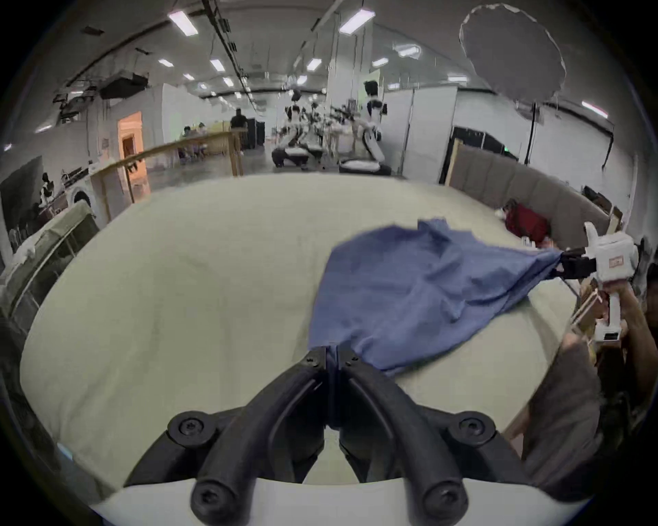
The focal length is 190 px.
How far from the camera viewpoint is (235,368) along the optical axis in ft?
0.560

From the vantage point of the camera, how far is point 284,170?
10.343 ft

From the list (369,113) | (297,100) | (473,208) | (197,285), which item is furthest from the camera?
(297,100)

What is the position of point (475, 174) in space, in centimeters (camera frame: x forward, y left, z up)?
(93.1, -94.3, 57.7)

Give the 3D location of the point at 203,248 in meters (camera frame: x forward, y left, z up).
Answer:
(0.343, 0.255, 0.031)

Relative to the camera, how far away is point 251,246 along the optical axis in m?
0.358

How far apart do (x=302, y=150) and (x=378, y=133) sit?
1620mm

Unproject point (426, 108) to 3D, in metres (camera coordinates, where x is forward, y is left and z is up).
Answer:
(2.169, -1.532, 2.455)

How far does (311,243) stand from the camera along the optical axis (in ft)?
1.252

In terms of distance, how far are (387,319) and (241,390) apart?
0.186 meters

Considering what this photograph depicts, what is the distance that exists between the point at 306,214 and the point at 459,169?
1.240m

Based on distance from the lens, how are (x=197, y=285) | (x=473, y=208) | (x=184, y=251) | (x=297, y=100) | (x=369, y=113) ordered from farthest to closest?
(x=297, y=100)
(x=369, y=113)
(x=473, y=208)
(x=184, y=251)
(x=197, y=285)

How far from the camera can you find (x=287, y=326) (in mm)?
222

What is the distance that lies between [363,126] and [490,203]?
1.847 meters

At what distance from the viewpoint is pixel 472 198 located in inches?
39.51

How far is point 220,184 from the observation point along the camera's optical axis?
2.509 ft

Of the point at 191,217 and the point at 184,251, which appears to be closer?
the point at 184,251

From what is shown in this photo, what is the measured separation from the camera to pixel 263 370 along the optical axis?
0.174 m

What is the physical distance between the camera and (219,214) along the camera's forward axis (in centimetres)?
47.9

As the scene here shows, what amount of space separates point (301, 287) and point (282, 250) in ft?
0.351

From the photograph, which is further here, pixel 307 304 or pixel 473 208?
pixel 473 208

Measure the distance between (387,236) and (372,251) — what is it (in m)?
0.064

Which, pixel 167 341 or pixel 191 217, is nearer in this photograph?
pixel 167 341
